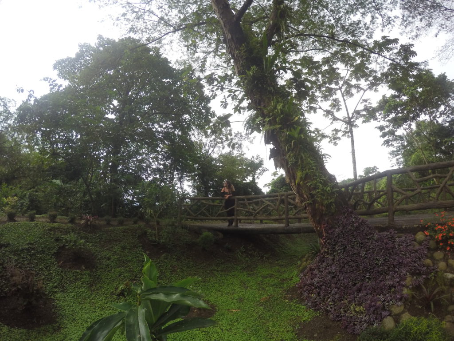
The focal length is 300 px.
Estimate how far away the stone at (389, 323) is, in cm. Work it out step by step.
Edges: (388, 316), (388, 329)
Actual span ≈ 16.2 cm
Span in pixels = 329 − 316 = 13 px
Distance from the camera = focal length × actual span ÷ span in pixels = 300 × 16.2 ÷ 13 = 373.8 cm
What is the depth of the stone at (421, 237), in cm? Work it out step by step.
Edges: (420, 231), (420, 244)
Actual span ≈ 18.9 cm
Span in pixels = 244 − 231 = 13 px
Distance from the camera = focal length × actual span ÷ span in pixels = 300 × 18.9 ÷ 13 = 436.2 cm
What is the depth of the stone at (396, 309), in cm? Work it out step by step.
Edges: (390, 309), (404, 309)
Actual span ≈ 16.8 cm
Span in pixels = 404 − 390 = 14 px
Distance from the camera = focal length × actual span ÷ span in pixels = 300 × 16.8 ÷ 14 = 360.0 cm
